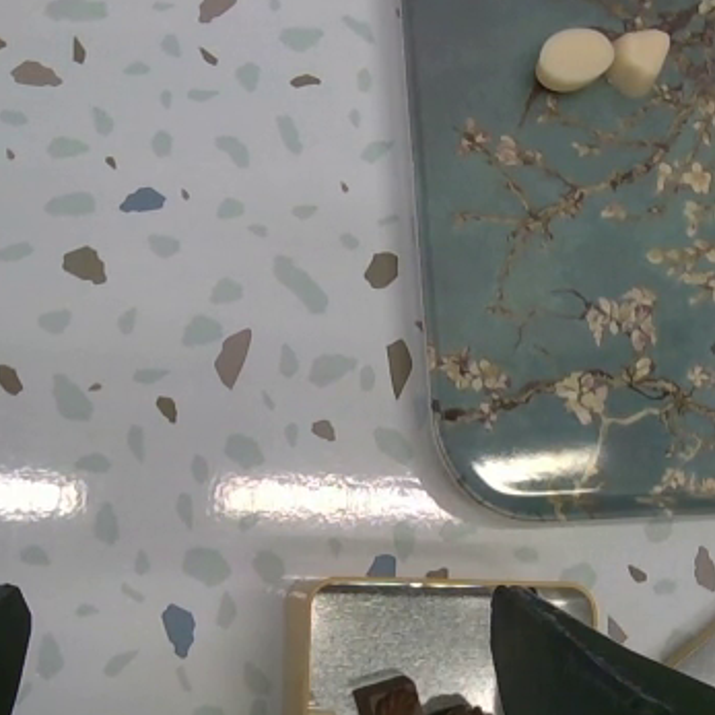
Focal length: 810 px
Question: left or right to line up w/ the tray at x=683, y=285?
A) left
B) right
Answer: B) right

Question: How far in front of the tool tip does the tray at x=683, y=285 sit along the gripper's pointing direction, ignoring sideways offset?
A) 74.7 cm
B) 13.4 cm
C) 23.8 cm
D) 42.1 cm
Answer: C) 23.8 cm

